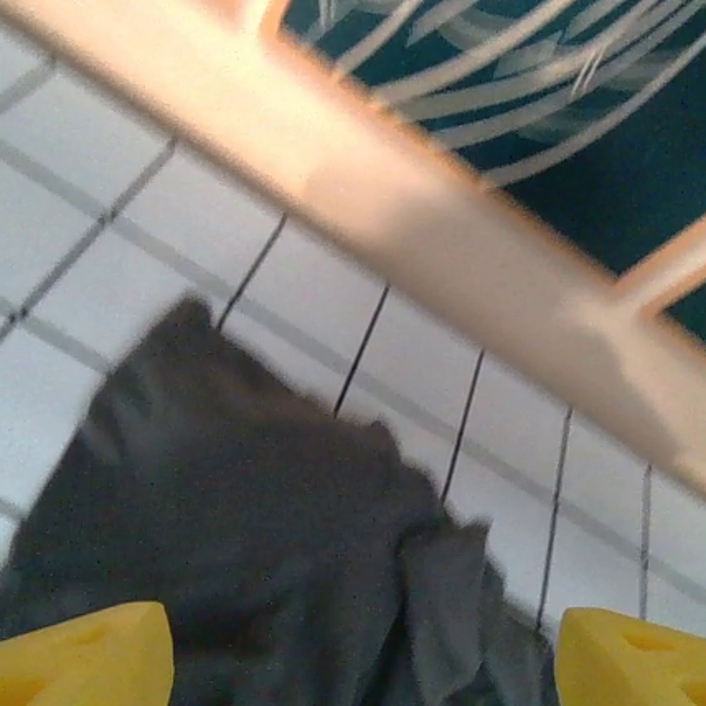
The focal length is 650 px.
**Which direction and how far sideways to align the fingertips with the cloth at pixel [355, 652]?**
left: 2 millimeters

**Distance the end effector must still advance to come level with the cloth?**
roughly 168 millimeters

**Looking at the wrist camera feed, what's the up/down separation between the cloth and the gripper's pointing line?**
down: 187 millimeters

